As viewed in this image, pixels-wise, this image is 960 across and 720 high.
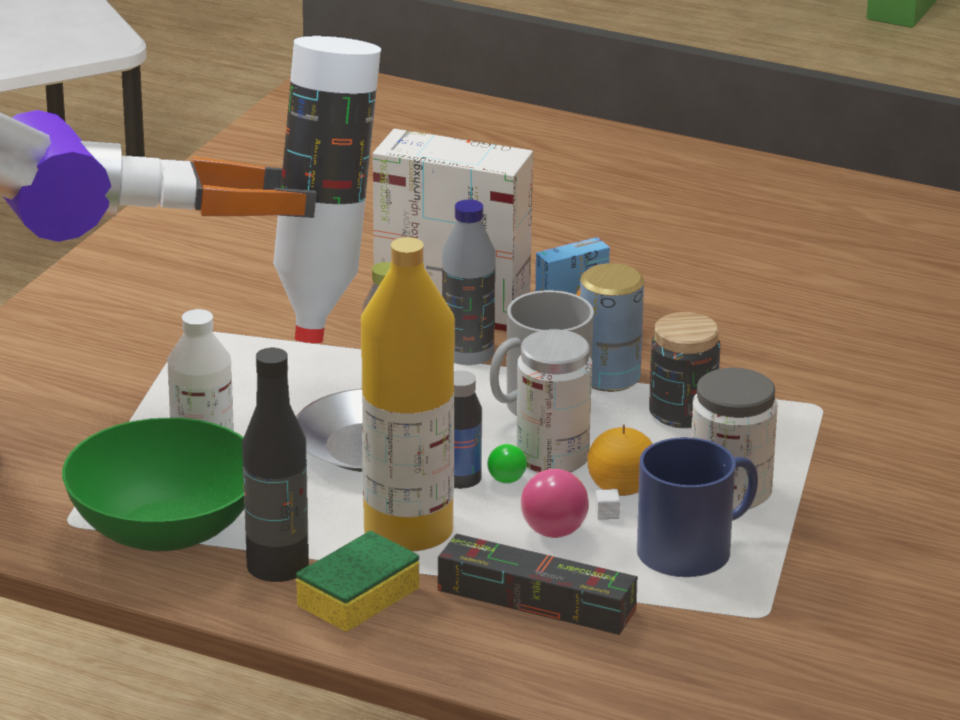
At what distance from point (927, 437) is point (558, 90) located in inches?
34.01

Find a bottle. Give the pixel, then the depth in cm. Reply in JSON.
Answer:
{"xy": [200, 373], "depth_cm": 310.1}

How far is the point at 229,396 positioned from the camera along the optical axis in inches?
123.46

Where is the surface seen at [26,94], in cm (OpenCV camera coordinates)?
(-79.3, -46.4, 548.8)

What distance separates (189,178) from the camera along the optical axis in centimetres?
315.7

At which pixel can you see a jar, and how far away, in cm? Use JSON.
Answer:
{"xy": [554, 400], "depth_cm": 310.2}

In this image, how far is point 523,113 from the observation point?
3.89 m

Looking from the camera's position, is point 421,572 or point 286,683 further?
point 286,683

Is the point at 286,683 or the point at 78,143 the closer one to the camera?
the point at 78,143

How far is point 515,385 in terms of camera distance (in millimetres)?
3237

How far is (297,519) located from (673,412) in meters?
0.46

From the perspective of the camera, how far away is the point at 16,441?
320.3 cm

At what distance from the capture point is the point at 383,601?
2.94m

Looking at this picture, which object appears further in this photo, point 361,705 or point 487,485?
point 361,705

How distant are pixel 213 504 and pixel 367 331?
0.28 m

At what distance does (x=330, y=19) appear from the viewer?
13.086ft

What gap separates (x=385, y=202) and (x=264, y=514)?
0.55 m

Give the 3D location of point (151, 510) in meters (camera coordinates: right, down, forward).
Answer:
(-0.322, 0.148, 3.083)

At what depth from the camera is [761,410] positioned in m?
3.04
